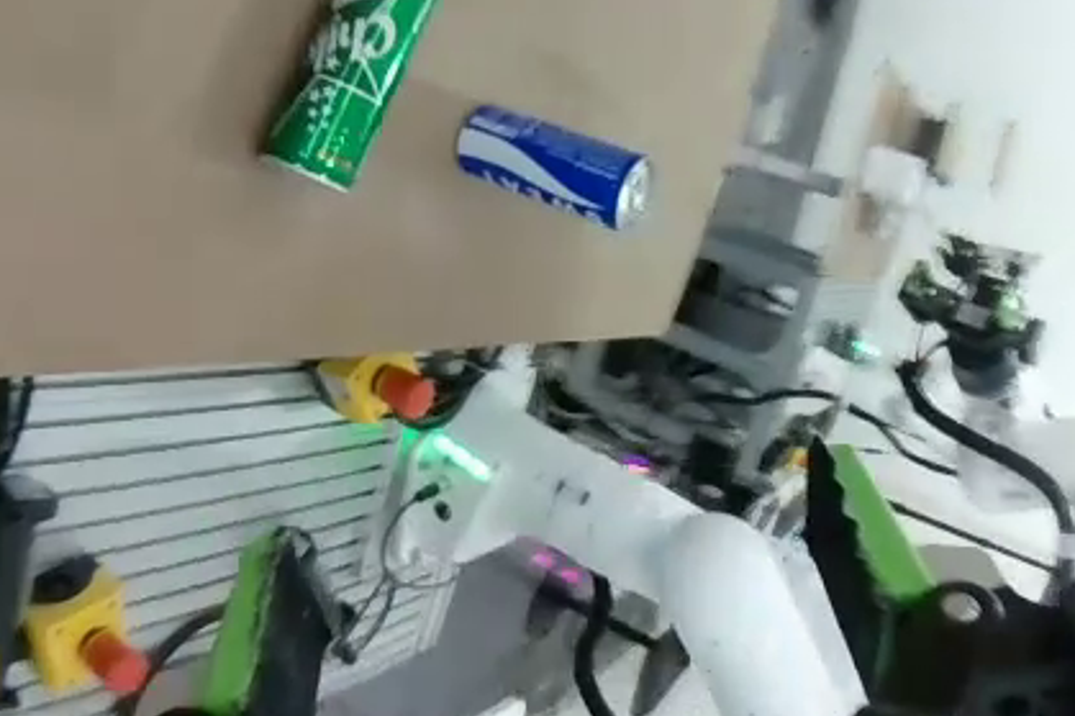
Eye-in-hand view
To swap the places of the blue can at x=555, y=168 and the green can at x=355, y=68, which way in the image must the green can at x=355, y=68 move, left or right?
right
To wedge a folded napkin into the gap between the green can at x=355, y=68 and the blue can at x=555, y=168, which side of the green can at x=355, y=68 should it go against, from the camera's view: right or left?
right
